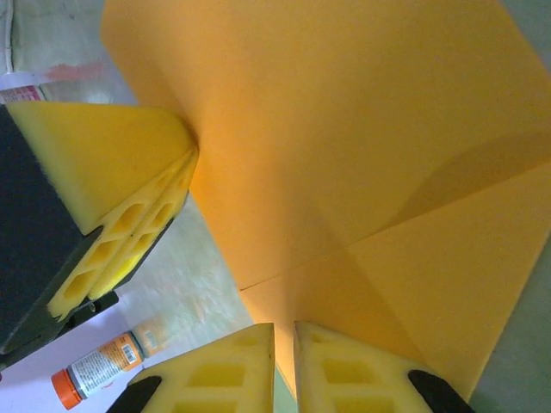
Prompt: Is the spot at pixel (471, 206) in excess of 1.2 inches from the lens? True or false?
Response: True.

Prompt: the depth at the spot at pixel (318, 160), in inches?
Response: 2.6

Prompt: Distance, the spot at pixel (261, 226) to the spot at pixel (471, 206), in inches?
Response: 2.2

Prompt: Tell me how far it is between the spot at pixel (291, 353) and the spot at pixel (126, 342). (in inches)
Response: 18.2

